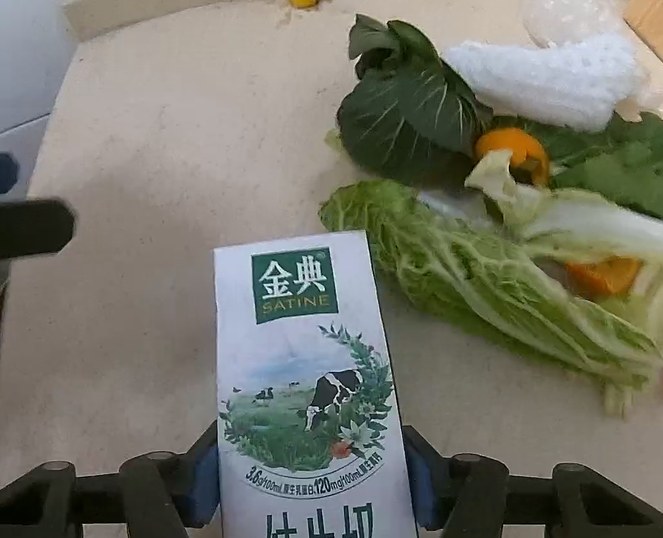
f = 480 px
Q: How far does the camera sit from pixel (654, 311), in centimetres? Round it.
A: roughly 16cm
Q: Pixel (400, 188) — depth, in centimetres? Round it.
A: roughly 18cm
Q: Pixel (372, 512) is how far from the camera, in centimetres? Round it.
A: roughly 10cm
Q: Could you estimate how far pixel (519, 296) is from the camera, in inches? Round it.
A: roughly 6in
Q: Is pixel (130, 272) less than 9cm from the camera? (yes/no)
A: no
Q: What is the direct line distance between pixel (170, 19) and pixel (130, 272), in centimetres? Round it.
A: roughly 23cm
